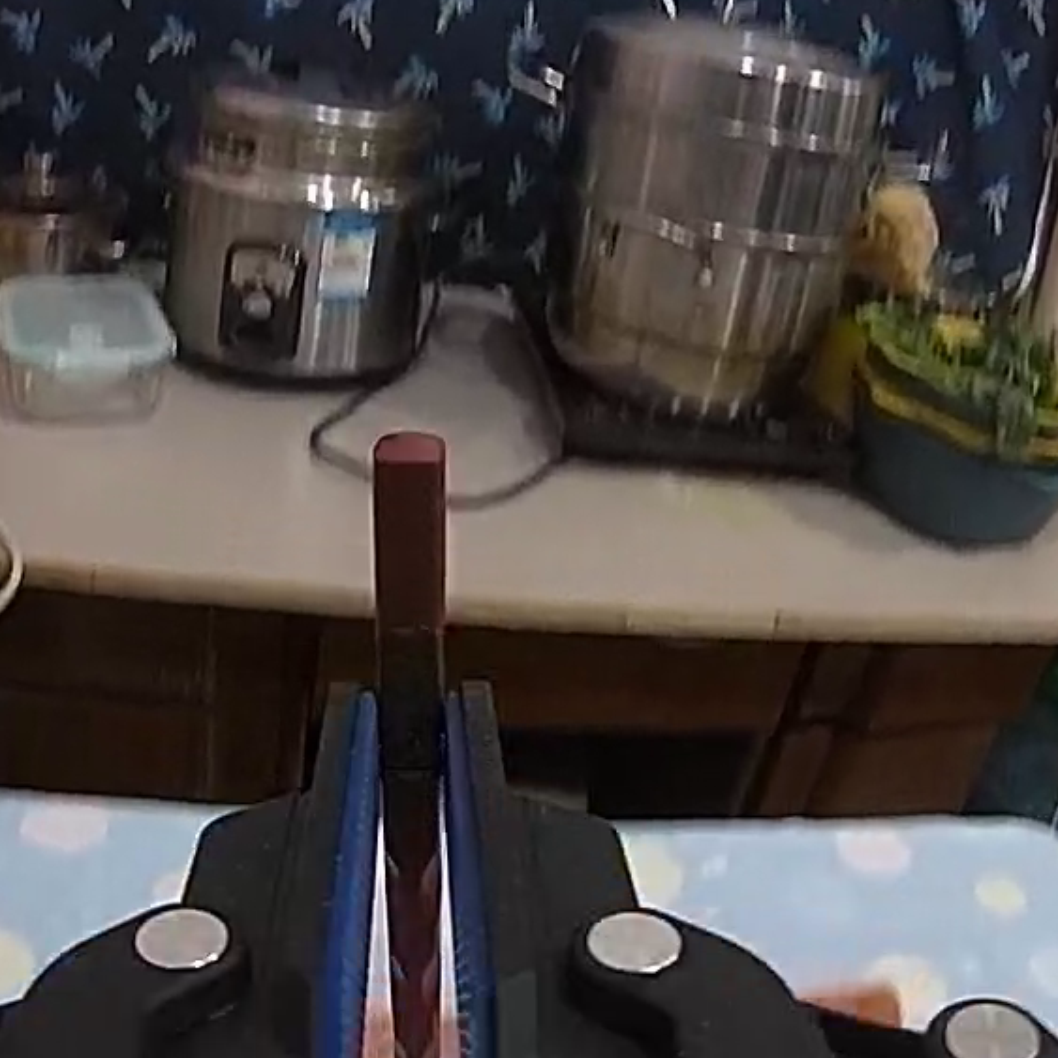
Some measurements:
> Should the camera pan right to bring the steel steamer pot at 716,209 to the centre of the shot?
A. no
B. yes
B
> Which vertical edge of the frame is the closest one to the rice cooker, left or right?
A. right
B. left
B
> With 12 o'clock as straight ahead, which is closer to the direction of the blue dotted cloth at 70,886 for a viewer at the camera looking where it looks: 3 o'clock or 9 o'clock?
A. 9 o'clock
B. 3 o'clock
A
